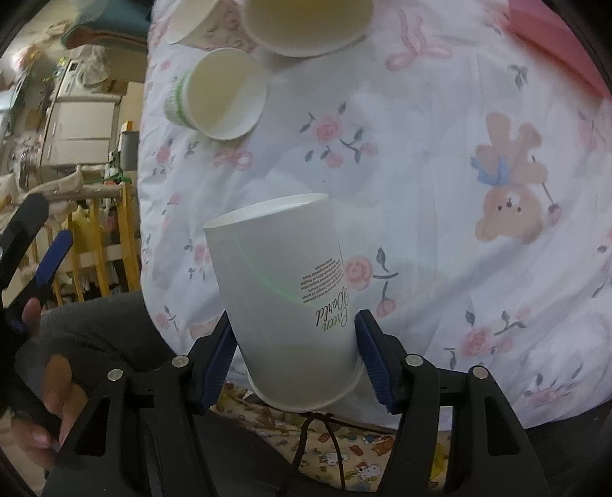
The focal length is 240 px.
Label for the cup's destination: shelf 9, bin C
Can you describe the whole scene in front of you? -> Your gripper is around a white paper cup above a pale cloth printed with flowers and a teddy bear. More paper cups are on the cloth near the top of the view. A person's dark-clothed legs are near the bottom, and a cluttered room with wooden railings is on the left.
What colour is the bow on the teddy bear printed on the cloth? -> The teddy bear's bow is blue.
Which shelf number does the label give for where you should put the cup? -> The label says shelf 9.
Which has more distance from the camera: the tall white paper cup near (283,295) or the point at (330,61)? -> the point at (330,61)
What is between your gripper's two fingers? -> A white paper cup
